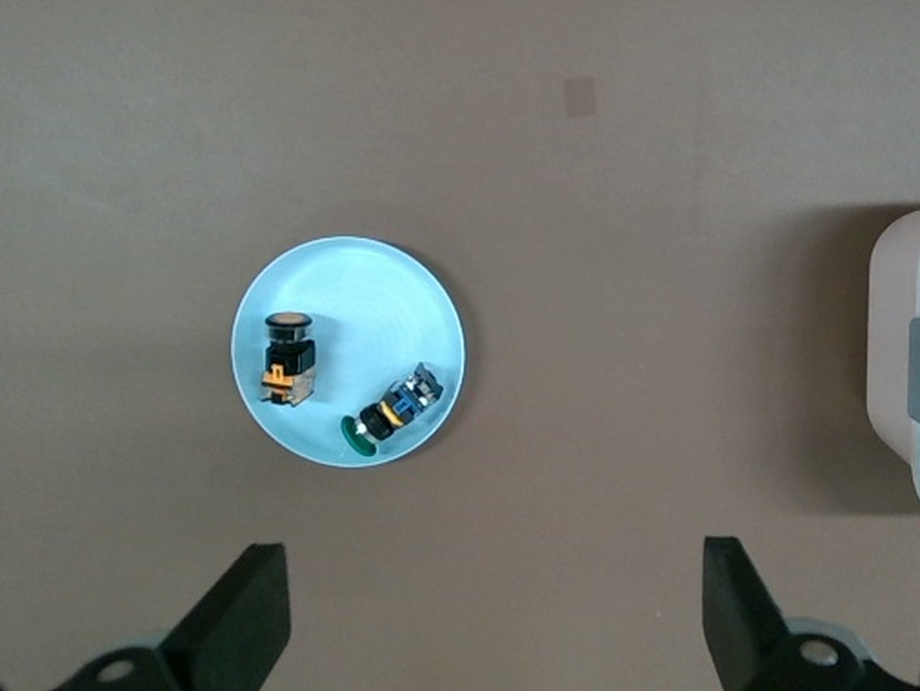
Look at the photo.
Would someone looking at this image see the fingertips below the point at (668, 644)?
No.

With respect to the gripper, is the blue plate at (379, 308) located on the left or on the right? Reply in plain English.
I'd say left.

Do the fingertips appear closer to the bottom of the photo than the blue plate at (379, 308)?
Yes.

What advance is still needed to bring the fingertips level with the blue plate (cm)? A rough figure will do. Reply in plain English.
40 cm along the approach axis.

